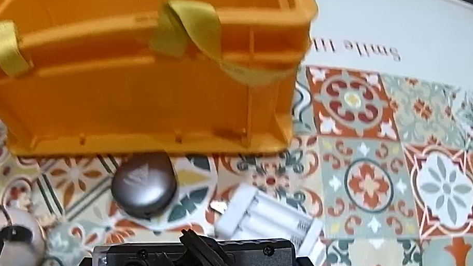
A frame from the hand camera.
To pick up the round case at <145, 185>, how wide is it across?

54 mm.

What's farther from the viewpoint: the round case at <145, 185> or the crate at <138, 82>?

The round case.

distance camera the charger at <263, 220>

248 mm.

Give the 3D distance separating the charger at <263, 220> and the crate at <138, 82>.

141 mm.

